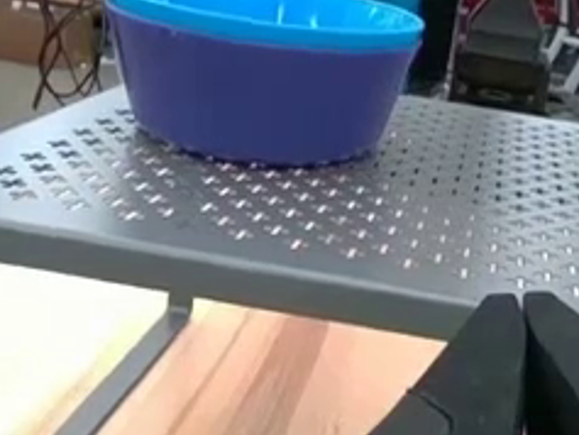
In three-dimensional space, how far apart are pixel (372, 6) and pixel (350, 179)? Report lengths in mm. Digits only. 99
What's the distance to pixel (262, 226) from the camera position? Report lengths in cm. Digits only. 24.2
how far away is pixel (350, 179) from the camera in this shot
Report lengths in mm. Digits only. 284
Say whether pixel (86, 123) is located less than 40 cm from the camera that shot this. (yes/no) Yes
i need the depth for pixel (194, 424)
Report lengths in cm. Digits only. 40.5
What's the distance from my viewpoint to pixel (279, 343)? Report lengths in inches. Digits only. 18.7
